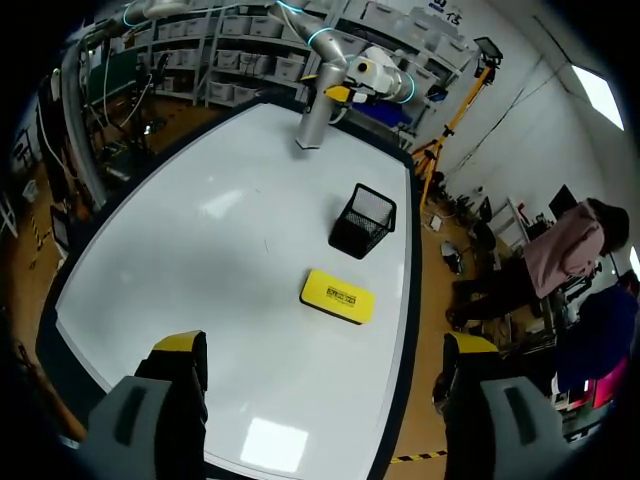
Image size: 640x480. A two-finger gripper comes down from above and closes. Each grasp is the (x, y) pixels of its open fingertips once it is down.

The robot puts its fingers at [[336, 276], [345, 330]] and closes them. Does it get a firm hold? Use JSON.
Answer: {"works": true}

